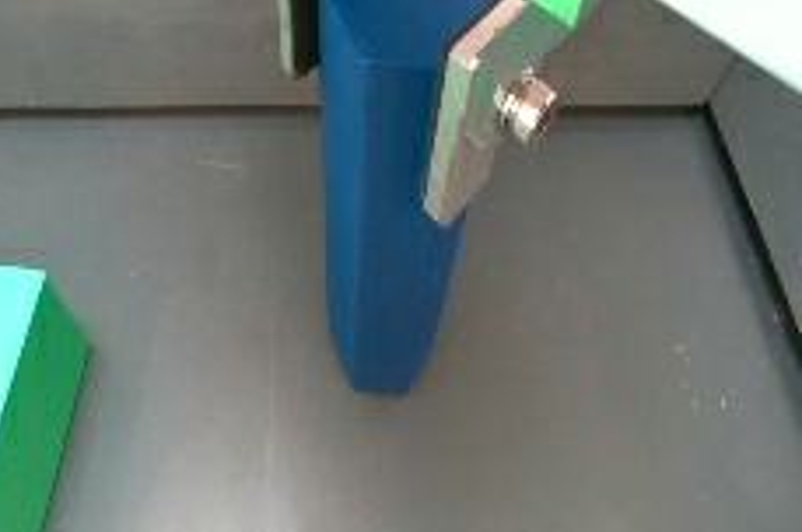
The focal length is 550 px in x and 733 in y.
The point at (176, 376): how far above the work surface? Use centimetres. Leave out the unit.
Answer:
0.0
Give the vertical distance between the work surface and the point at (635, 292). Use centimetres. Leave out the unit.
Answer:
0.0
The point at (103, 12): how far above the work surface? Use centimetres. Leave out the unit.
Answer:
3.7
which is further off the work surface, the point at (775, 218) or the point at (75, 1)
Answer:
point at (75, 1)
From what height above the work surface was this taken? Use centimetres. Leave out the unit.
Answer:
23.9
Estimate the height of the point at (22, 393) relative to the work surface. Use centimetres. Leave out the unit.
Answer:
4.1
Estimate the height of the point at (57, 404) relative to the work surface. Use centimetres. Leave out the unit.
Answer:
1.5
